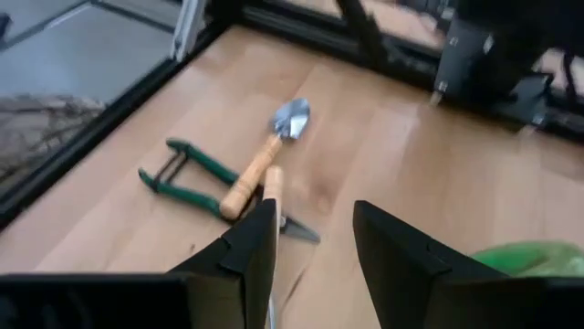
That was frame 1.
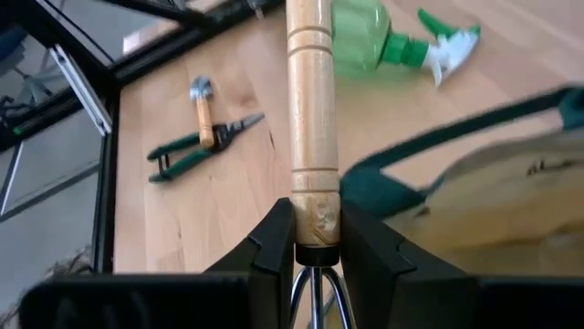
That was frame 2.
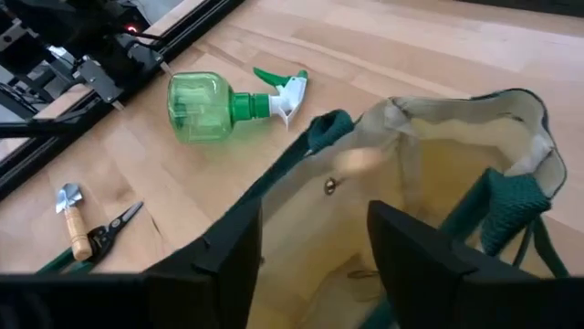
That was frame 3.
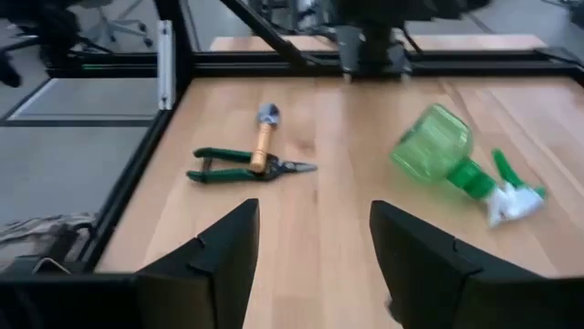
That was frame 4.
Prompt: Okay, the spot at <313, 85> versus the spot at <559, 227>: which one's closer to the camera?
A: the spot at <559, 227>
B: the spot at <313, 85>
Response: A

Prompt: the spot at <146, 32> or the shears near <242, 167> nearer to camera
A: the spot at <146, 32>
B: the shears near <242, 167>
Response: B

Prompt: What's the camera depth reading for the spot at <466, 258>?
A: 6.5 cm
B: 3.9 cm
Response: A

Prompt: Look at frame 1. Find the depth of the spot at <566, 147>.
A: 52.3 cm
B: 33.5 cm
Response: B

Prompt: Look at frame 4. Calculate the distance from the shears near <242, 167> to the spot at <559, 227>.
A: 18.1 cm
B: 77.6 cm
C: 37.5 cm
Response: C

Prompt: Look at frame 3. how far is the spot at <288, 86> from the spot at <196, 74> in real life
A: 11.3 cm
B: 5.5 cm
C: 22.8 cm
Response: A

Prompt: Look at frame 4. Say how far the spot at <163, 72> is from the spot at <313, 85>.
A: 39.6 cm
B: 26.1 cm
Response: B

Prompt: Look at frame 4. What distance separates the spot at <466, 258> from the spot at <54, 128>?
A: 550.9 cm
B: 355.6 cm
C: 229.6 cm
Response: C

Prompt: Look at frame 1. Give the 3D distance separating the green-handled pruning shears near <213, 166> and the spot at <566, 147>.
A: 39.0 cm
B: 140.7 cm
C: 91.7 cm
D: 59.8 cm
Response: A

